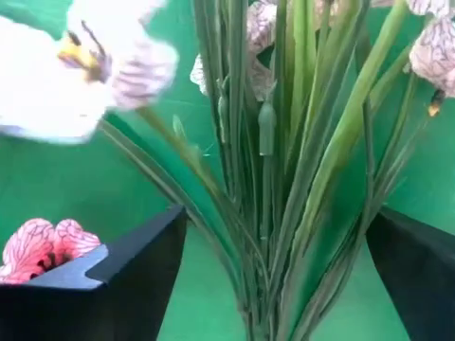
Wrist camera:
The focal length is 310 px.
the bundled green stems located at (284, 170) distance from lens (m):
0.100
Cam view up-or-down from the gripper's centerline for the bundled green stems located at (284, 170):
up
